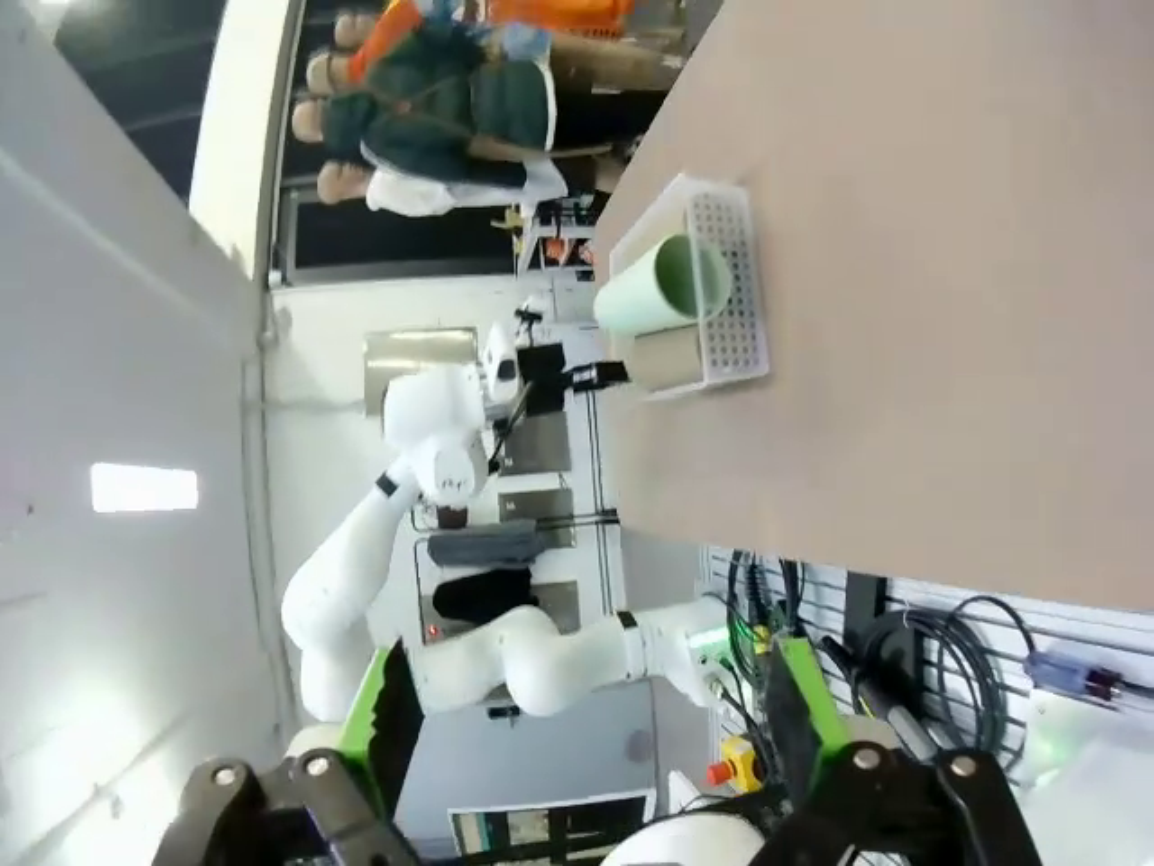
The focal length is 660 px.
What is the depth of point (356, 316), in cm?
424.9
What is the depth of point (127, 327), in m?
2.290
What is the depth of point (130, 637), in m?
2.188
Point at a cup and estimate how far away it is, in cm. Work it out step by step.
Position in the image: (651, 296)
Edge pixels: (647, 251), (675, 327)
Size in the image = sqrt((675 - 647)^2 + (327 - 251)^2) = 81 px
Physical size ≈ 7.7 cm
Distance from the camera = focal length * physical size / size in the image = 660 * 7.7 / 81 = 62.7 cm
